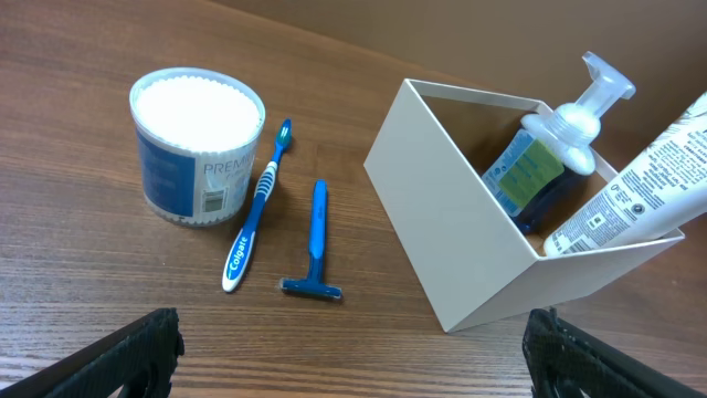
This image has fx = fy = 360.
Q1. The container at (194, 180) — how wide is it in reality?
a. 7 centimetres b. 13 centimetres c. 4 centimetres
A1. a

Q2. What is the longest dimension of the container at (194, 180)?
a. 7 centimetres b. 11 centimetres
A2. b

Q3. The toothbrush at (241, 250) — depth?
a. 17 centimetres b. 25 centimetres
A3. b

